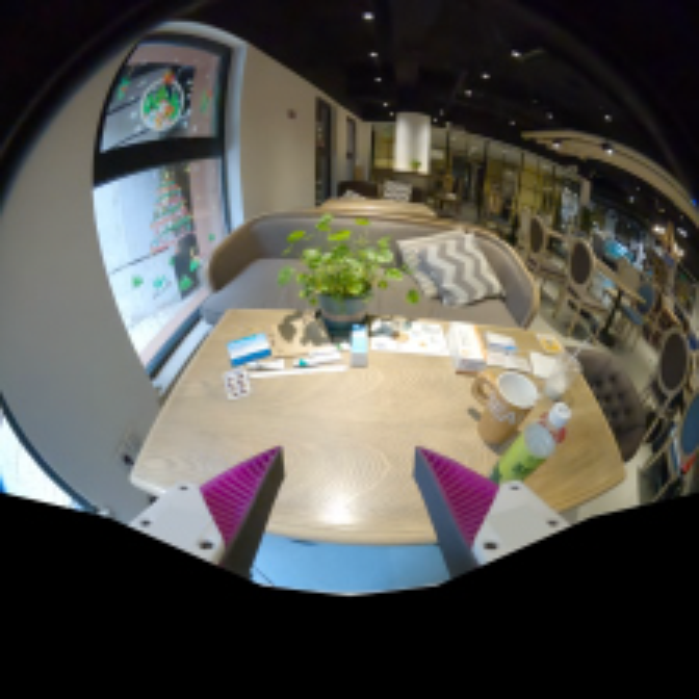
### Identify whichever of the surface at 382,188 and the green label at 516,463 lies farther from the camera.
surface at 382,188

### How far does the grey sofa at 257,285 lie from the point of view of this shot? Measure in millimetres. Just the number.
1333

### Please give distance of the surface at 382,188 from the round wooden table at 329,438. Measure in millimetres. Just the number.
4138

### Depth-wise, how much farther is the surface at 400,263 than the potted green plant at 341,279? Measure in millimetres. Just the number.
946

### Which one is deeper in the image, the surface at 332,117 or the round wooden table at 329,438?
surface at 332,117

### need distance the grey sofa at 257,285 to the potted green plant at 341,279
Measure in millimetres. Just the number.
858

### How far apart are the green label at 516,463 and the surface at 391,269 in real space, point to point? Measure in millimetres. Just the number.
512

